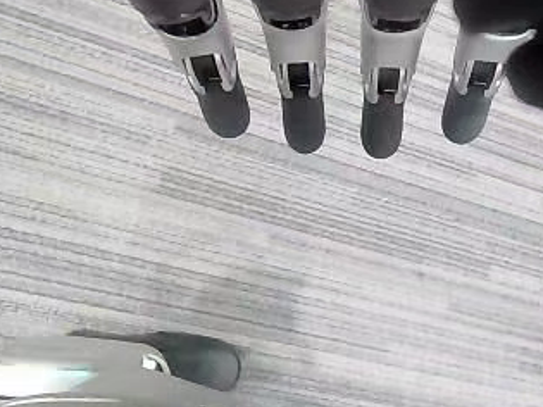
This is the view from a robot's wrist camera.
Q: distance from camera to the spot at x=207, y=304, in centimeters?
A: 57.4
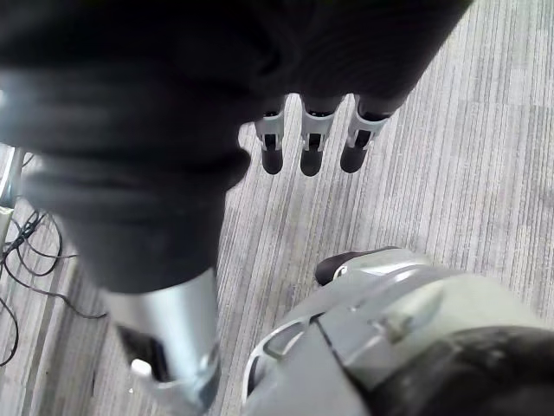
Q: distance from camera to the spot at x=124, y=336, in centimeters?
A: 7.7
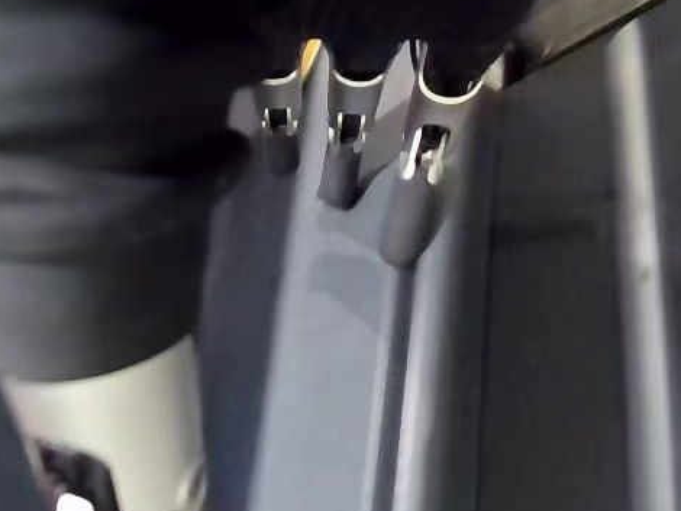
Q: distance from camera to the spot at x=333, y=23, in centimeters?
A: 6.6
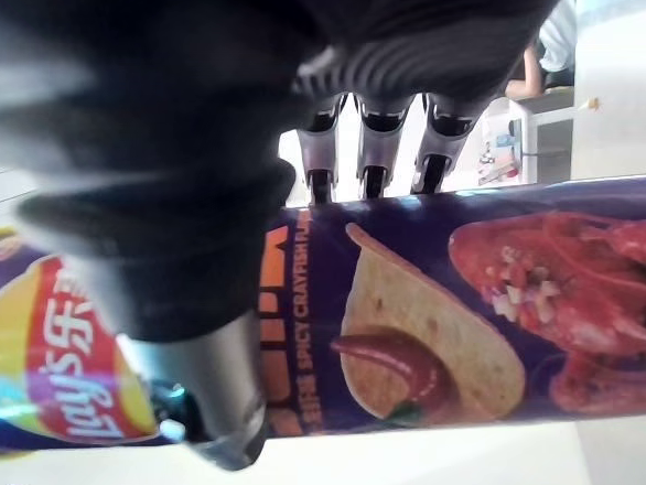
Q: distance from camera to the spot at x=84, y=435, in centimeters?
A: 9.0
